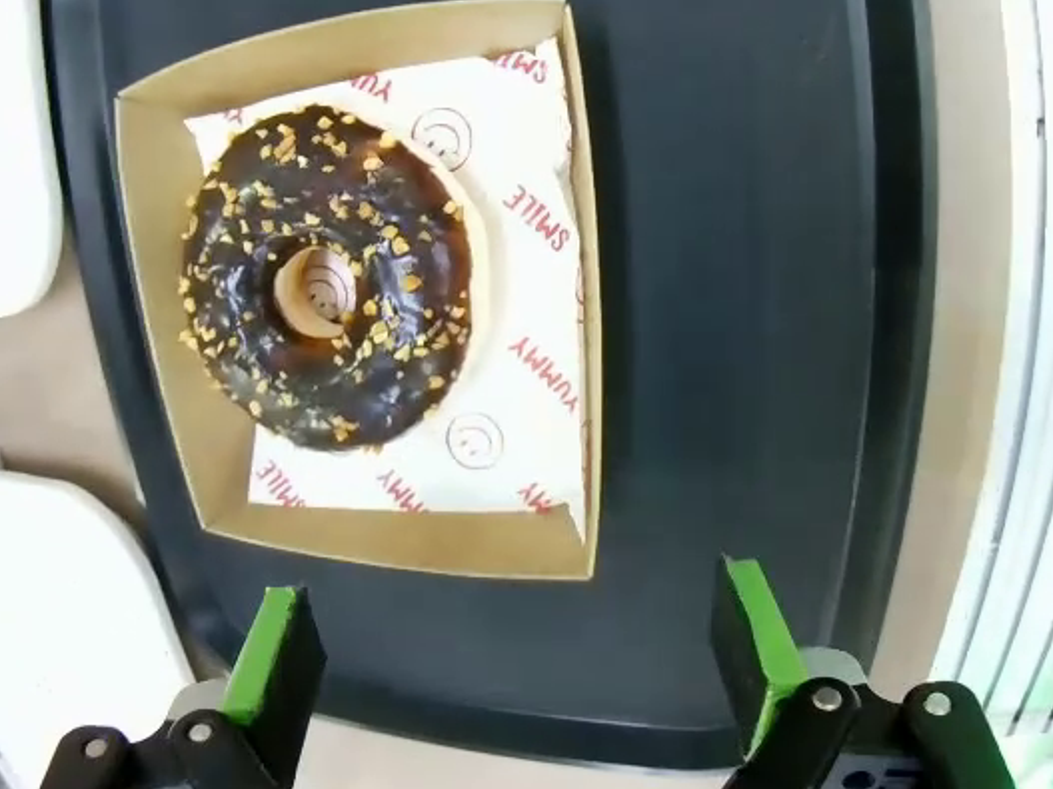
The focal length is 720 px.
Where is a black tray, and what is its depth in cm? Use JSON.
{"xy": [750, 14], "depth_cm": 16.1}
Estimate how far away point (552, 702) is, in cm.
25.1
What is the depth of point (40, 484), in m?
0.277
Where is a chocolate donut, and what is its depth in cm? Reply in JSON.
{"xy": [316, 184], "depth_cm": 17.5}
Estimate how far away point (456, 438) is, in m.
0.221
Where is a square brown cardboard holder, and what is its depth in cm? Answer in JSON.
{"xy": [324, 52], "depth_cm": 17.6}
